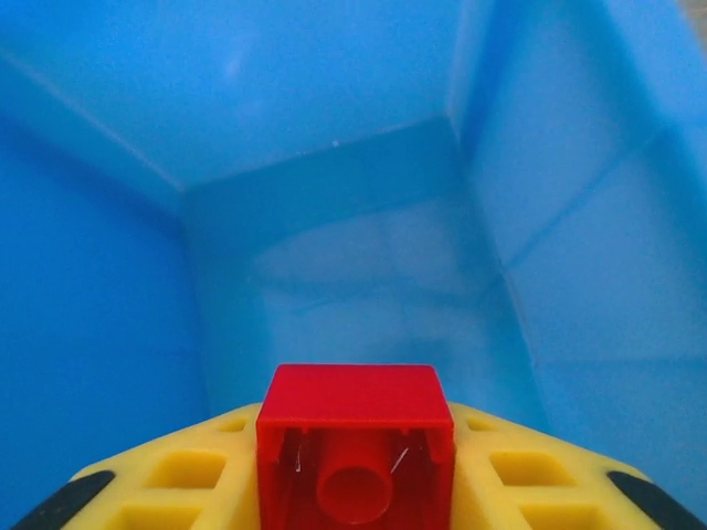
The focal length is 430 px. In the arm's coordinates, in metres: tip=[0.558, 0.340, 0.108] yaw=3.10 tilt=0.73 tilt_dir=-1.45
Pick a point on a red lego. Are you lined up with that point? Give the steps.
Red lego: at (355, 441)
Where the gripper would land if lowered vertically: (359, 423)
Error right in the picture ≈ 0.002 m
Error up in the picture ≈ -0.001 m
Picture right, in the arm's axes = (cos(yaw), sin(yaw)) = (cos(3.10), sin(3.10)) = (-0.999, 0.042)
Picture up, in the arm's axes = (-sin(yaw), cos(yaw)) = (-0.042, -0.999)
Move = error right × picture right + error up × picture up = 0.002 × (-0.999, 0.042) + (-0.001) × (-0.042, -0.999) = (-0.002, 0.001) m
Target = tip + move = (0.558, 0.340) + (-0.002, 0.001) = (0.556, 0.341) m
Length of the move = √((-0.002)² + 0.001²) = 0.002 m
Lined up (within 0.02 m)? 0.002 < 0.02, so yes
